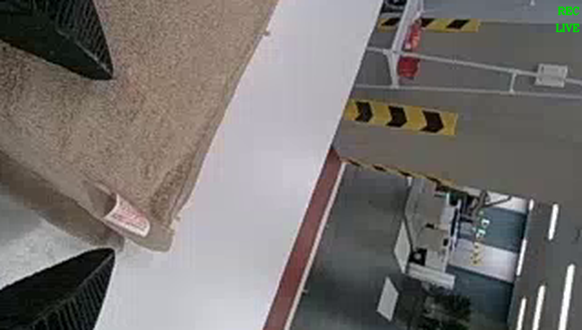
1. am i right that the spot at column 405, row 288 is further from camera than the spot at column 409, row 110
yes
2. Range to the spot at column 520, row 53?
2.13 metres
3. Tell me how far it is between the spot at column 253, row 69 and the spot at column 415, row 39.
2.01 metres
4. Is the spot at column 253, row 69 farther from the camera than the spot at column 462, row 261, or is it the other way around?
the spot at column 462, row 261
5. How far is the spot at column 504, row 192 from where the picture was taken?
2.58 metres
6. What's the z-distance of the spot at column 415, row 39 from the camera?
2.12 metres
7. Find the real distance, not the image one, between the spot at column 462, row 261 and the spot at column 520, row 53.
12.52 metres
